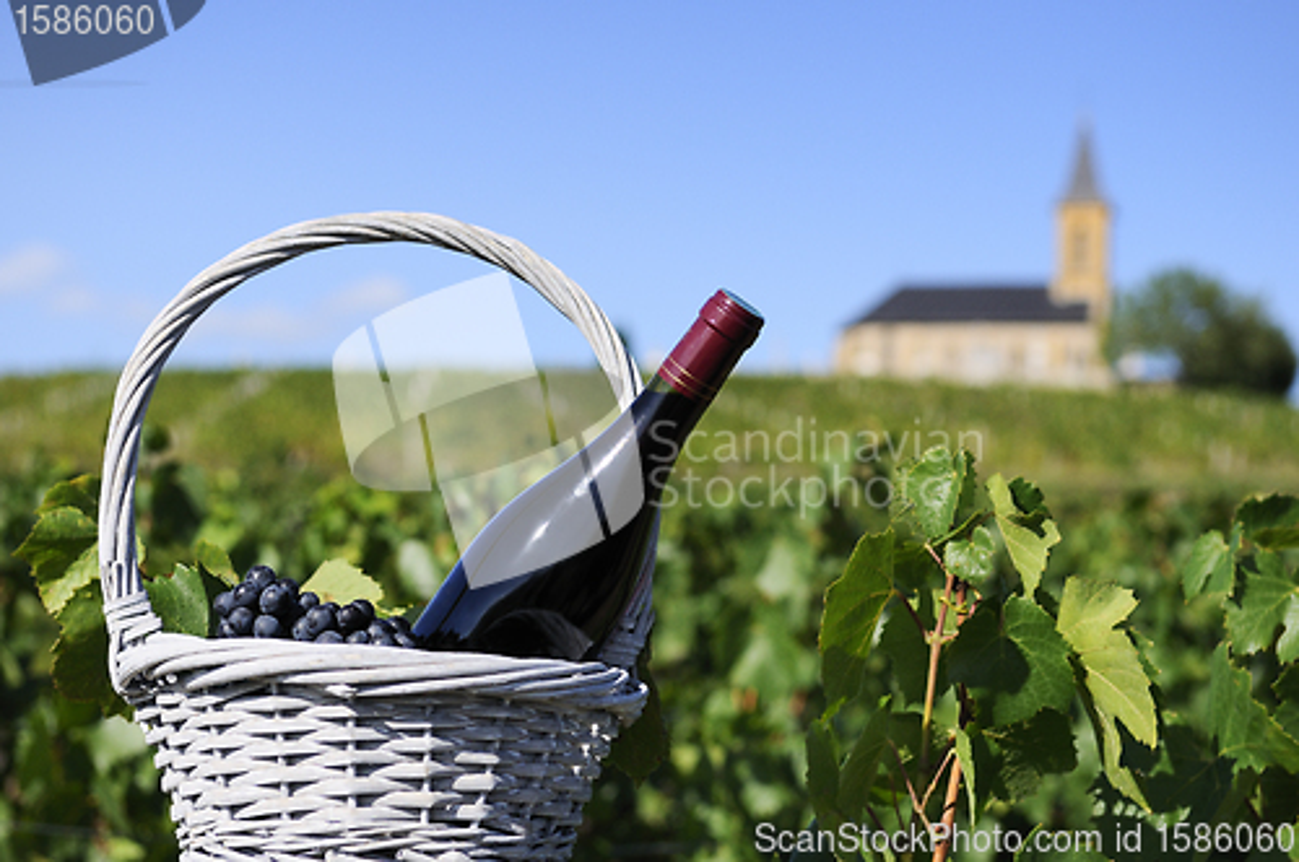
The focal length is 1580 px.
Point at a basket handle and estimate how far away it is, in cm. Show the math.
Pixel: (240, 271)
Endpoints: (100, 494), (515, 240)
Span in pixels = sqrt((515 - 100)**2 + (494 - 240)**2) = 487 px
Actual span ~ 21.9 cm
Distance = focal length * actual span / span in pixels = 1580 * 21.9 / 487 = 71.1 cm
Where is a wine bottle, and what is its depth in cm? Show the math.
Pixel: (588, 517)
Endpoints: (479, 650), (754, 310)
Span in pixels = sqrt((754 - 479)**2 + (650 - 310)**2) = 437 px
Actual span ~ 21.7 cm
Distance = focal length * actual span / span in pixels = 1580 * 21.7 / 437 = 78.5 cm
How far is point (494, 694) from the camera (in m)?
0.633
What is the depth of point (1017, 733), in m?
0.681
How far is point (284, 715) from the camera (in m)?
0.642
